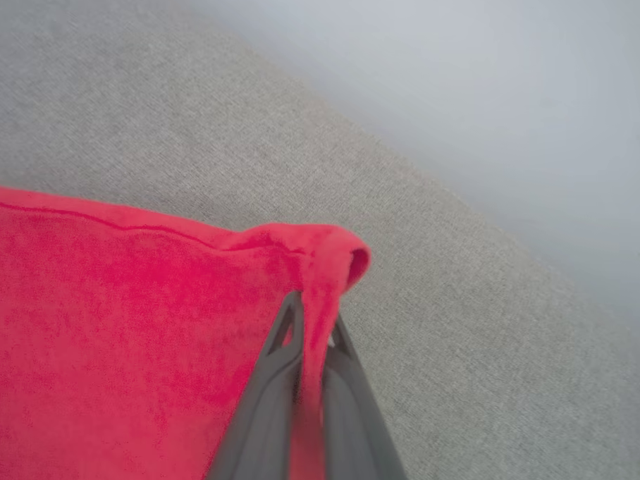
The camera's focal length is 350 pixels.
- estimated depth of the point at x=373, y=103: 374mm
- estimated depth of the point at x=315, y=14: 325mm
- which farther the point at x=610, y=135 or the point at x=547, y=361: the point at x=610, y=135
